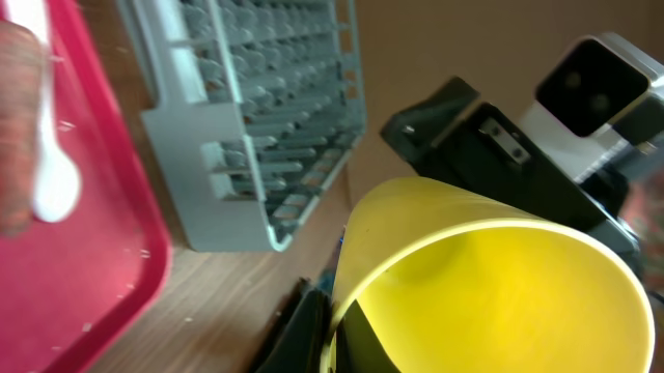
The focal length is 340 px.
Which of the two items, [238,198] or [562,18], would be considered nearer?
[238,198]

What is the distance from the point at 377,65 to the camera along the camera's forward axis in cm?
82.8

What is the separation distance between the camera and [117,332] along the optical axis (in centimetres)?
26.1

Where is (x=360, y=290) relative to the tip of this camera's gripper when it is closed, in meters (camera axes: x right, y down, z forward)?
(0.007, -0.011, -0.020)

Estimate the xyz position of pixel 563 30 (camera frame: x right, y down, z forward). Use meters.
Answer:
(0.483, -0.329, 0.695)

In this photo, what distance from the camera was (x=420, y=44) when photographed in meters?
0.781

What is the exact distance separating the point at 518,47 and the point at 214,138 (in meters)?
0.716

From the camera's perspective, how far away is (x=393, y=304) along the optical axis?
0.491 feet

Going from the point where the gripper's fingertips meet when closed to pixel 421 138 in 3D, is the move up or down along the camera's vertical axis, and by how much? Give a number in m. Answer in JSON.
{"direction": "up", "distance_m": 0.063}

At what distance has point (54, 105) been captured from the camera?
0.776ft

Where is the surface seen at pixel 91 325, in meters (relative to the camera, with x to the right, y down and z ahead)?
(-0.189, 0.109, 0.262)

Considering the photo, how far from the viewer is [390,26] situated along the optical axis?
786mm

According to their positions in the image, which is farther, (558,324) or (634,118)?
(634,118)

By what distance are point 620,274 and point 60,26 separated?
0.333 meters

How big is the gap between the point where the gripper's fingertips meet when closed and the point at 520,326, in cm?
7.6

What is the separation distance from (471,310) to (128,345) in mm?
298

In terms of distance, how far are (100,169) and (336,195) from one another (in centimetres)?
62.9

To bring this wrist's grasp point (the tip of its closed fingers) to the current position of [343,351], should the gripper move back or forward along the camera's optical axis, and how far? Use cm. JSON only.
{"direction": "back", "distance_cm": 3.2}

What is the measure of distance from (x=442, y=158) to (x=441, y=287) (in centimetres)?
9.1

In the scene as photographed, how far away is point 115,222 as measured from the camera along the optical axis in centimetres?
28.2

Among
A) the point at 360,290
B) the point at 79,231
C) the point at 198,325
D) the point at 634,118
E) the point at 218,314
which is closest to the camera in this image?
the point at 360,290

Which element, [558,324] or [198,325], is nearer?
[558,324]

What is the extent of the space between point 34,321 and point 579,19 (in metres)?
0.946

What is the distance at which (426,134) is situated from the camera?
200 mm

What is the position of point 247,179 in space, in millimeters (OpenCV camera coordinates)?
(-81, -8, 320)

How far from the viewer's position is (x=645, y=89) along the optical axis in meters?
0.159

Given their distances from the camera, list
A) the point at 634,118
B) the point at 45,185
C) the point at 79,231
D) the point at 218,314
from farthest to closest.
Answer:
the point at 218,314, the point at 79,231, the point at 45,185, the point at 634,118
